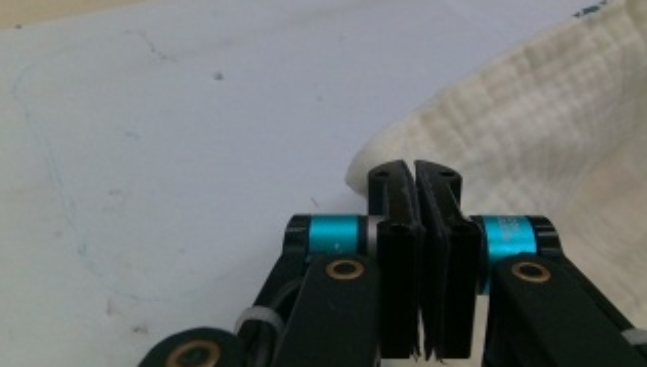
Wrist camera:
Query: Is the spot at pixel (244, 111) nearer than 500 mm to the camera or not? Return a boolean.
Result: true
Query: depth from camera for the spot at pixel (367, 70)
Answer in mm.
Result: 268 mm
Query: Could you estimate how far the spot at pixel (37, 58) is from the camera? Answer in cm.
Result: 25.6 cm
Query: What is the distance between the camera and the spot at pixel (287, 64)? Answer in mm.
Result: 267 mm
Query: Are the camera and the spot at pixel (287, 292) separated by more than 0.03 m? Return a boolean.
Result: true
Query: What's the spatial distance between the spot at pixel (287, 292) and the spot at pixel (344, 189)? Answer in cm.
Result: 13.5 cm
